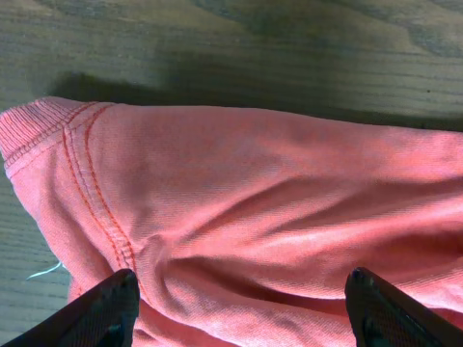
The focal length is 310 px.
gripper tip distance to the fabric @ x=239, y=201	2.0 inches
